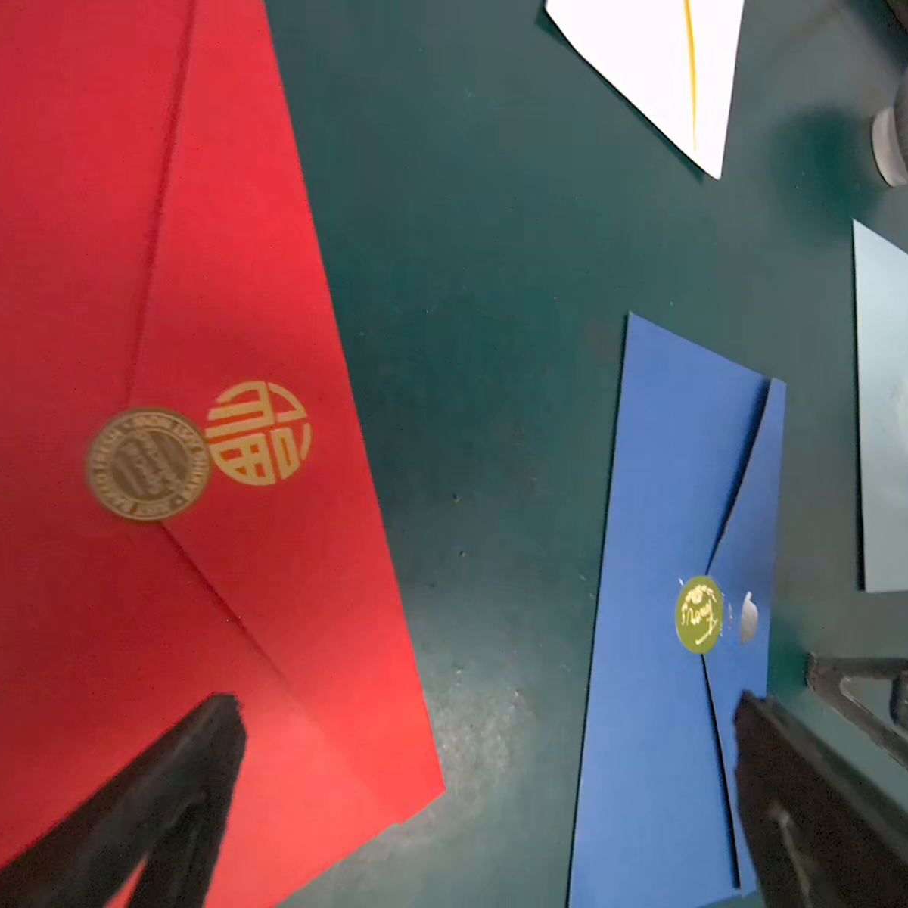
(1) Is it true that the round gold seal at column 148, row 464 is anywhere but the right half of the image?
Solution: Yes
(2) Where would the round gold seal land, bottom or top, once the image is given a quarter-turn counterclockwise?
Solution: Bottom
